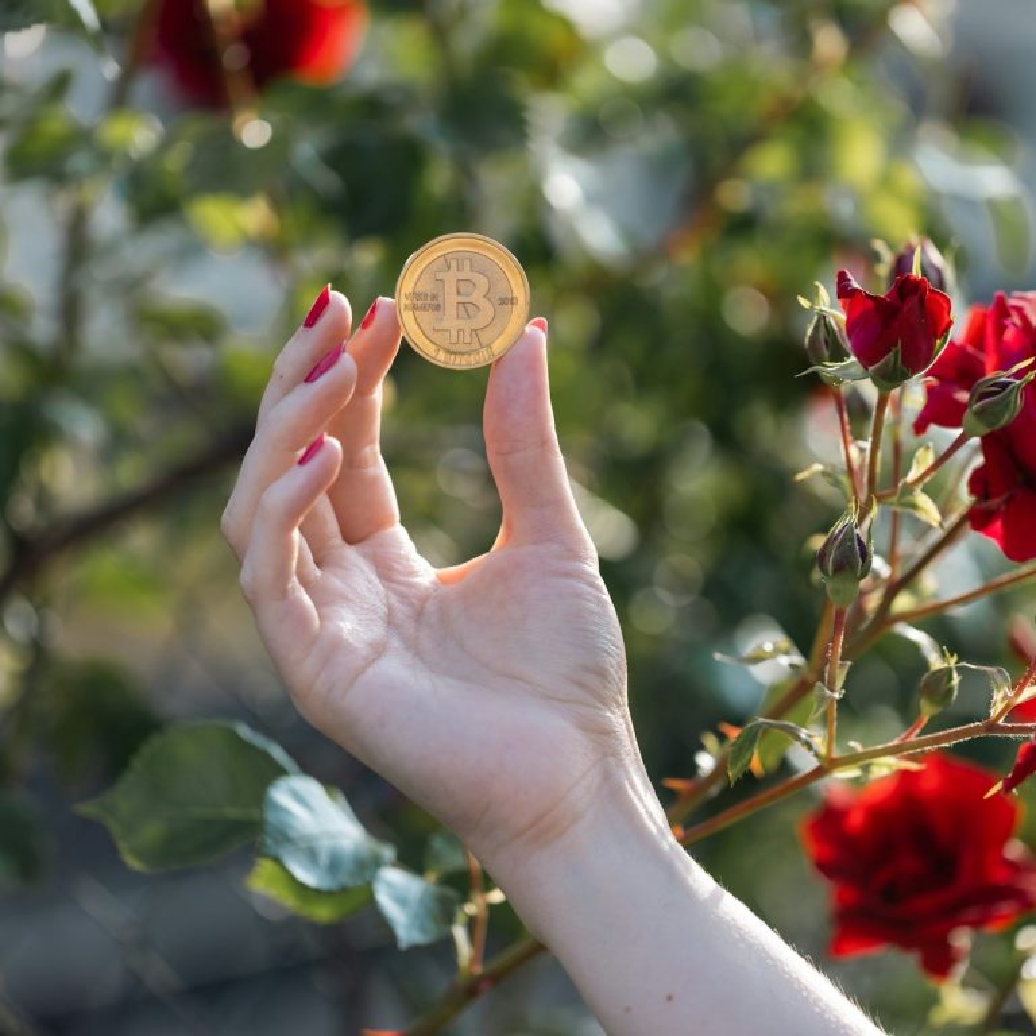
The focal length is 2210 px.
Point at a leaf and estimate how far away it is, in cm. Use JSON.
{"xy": [190, 795], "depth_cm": 68.8}
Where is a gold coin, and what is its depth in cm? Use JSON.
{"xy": [463, 300], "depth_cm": 64.4}
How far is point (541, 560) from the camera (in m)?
0.634
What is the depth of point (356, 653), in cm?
61.7
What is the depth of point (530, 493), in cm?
63.4
